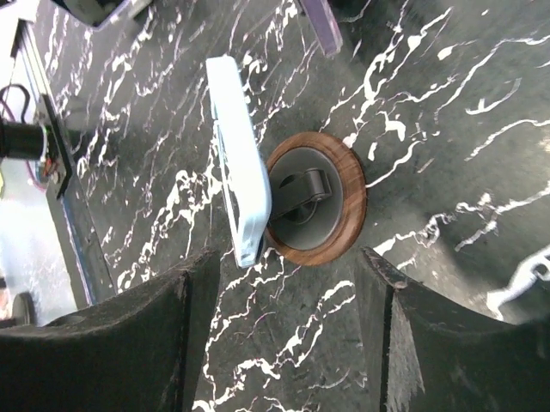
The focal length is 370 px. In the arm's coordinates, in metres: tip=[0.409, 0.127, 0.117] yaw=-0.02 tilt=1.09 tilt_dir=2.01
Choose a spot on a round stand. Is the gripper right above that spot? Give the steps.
Round stand: pixel (313, 165)
Going straight down, the gripper lands at: (395, 244)
Gap right in the image ≈ -0.056 m
Gap up in the image ≈ 0.054 m
Image right, in the arm's axes = (cos(yaw), sin(yaw)) = (cos(-0.02), sin(-0.02)) = (1.000, -0.020)
Image up, in the arm's axes = (-sin(yaw), cos(yaw)) = (0.020, 1.000)
Move = gap right × image right + gap up × image up = -0.056 × (1.000, -0.020) + 0.054 × (0.020, 1.000) = (-0.055, 0.055) m
New position = tip + move = (0.409, 0.127) + (-0.055, 0.055) = (0.354, 0.182) m
Distance to move = √((-0.055)² + 0.055²) = 0.078 m
Lined up (within 0.02 m)? 0.078 ≥ 0.02, so no
